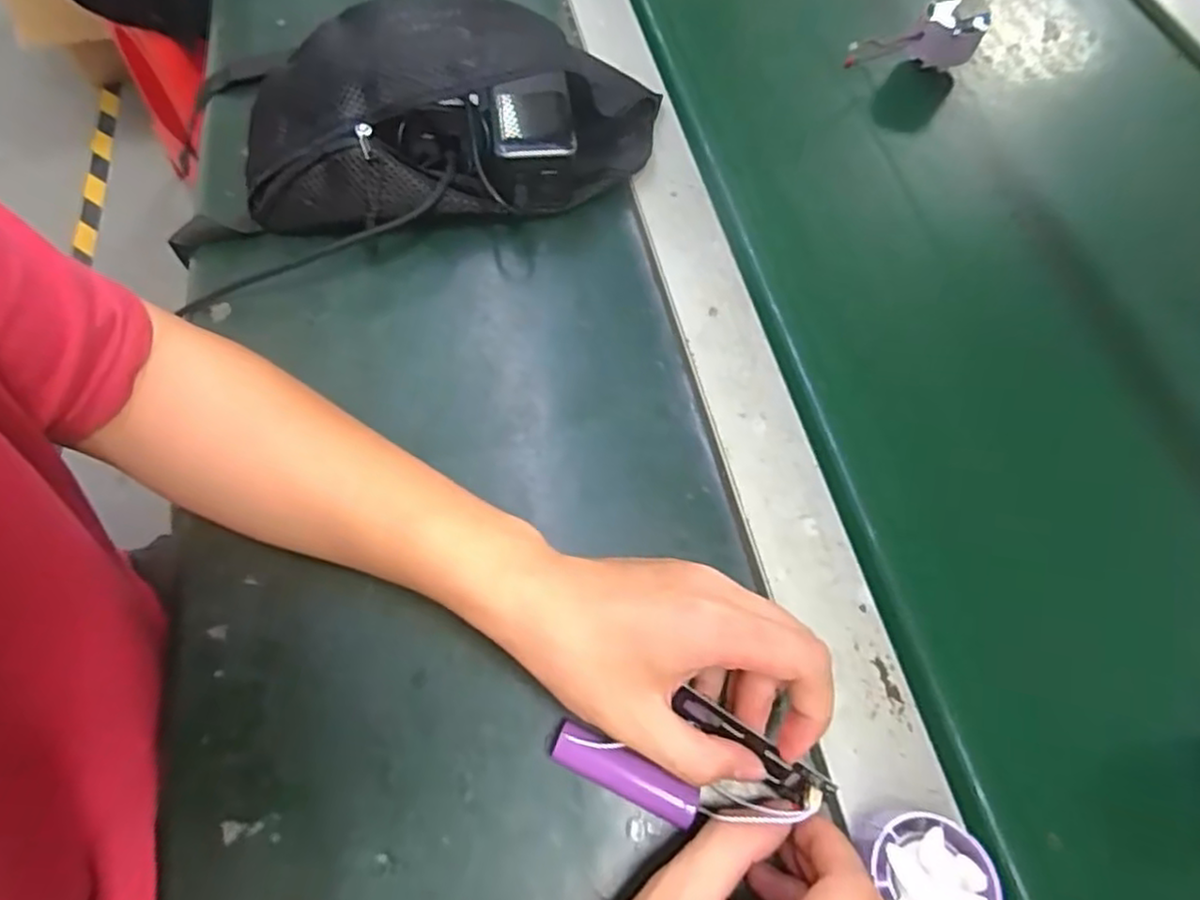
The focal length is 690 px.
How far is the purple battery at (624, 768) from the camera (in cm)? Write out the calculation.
Endpoints: (554, 737), (698, 815)
Physical size ≈ 7.3 cm
Size in pixels = √((698 − 554)² + (815 − 737)²) = 164 px
Depth = focal length × physical size ÷ size in pixels = 690 × 7.3 ÷ 164 = 30.7 cm
